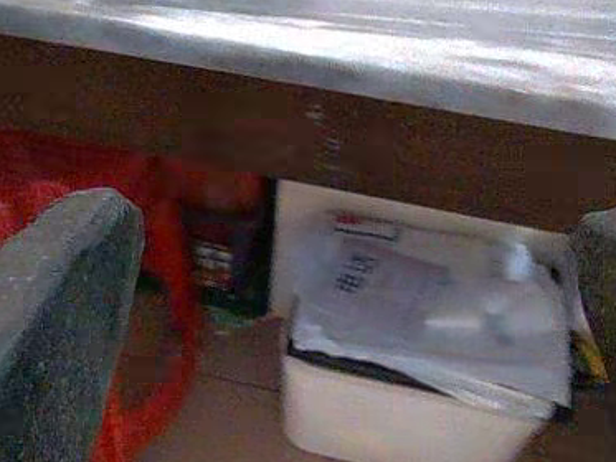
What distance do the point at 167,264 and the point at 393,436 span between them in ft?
1.179

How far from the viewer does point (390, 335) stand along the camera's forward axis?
76.3 cm

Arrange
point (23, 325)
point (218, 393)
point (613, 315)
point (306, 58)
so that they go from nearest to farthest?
point (23, 325) < point (613, 315) < point (306, 58) < point (218, 393)

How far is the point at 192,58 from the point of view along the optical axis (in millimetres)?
283

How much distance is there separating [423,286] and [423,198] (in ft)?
1.661

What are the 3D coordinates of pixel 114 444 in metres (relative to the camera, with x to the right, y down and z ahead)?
(-0.224, 0.247, 0.785)

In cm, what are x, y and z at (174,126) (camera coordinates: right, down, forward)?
(-6.4, -5.1, 31.8)

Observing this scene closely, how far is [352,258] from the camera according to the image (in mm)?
841

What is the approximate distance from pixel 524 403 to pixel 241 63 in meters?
0.581

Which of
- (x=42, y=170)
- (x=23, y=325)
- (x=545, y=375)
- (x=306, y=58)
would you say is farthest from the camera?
(x=545, y=375)

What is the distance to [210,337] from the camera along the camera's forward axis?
1.060 metres

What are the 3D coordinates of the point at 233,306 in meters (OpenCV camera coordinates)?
(-0.120, 0.120, 1.093)

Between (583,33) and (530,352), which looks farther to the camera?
(530,352)

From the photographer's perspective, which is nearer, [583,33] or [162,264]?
[583,33]

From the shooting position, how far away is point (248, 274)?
106.3cm

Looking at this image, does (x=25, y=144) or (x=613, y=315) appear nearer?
(x=613, y=315)

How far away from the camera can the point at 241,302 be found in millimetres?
1088

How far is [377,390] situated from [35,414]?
0.749 m

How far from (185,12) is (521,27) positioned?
0.500 ft

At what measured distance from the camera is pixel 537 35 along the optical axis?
0.299 meters

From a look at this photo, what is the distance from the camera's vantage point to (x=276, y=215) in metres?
0.957

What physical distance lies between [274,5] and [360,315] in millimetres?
525

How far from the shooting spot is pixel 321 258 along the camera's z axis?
0.840m
